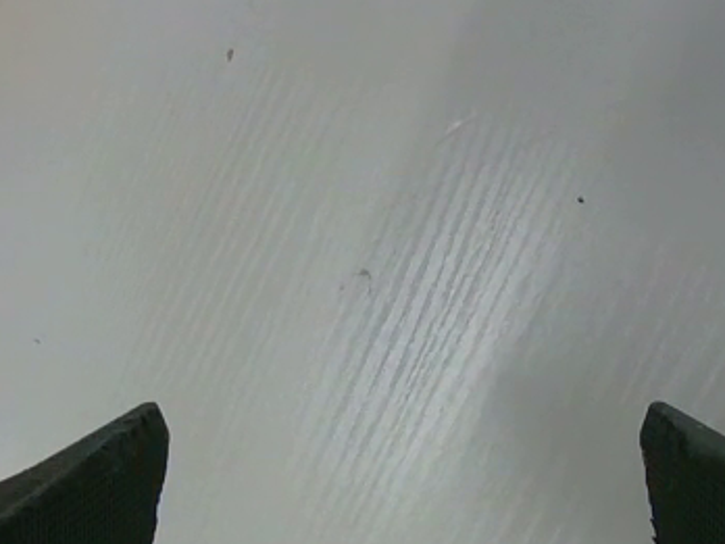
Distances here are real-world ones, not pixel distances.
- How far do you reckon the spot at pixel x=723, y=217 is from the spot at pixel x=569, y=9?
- around 2.7 inches
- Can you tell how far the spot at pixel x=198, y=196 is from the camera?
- around 10.3 inches
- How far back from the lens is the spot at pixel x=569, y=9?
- around 8.4 inches
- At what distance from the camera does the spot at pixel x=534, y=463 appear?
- around 8.3 inches
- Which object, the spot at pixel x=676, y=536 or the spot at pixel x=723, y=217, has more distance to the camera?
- the spot at pixel x=723, y=217
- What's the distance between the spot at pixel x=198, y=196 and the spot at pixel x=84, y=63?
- around 2.7 inches
